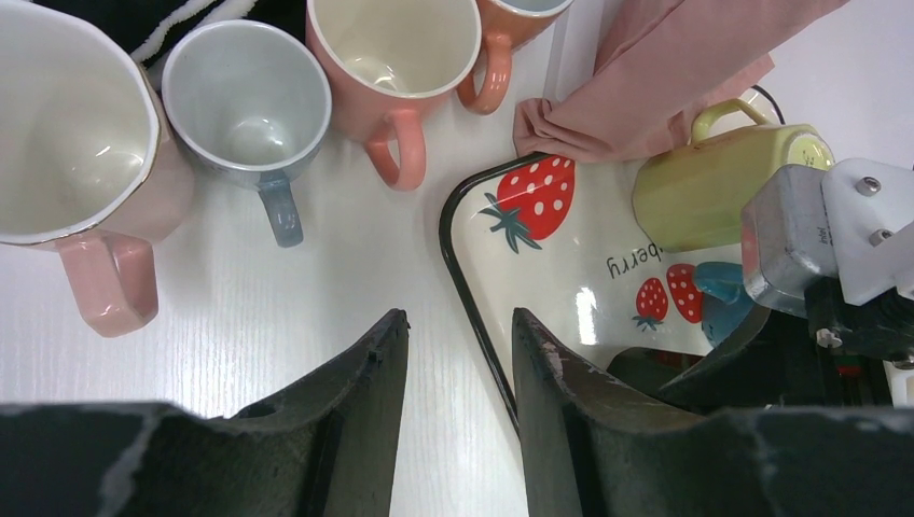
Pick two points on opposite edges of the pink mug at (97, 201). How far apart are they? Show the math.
Actual size ≈ 10.8 cm
Opposite edges: (97, 29), (97, 331)
Size in the image = 331 - 29 = 302 px
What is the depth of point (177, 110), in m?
0.20
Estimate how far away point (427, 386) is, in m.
0.30
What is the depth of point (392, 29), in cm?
27.5
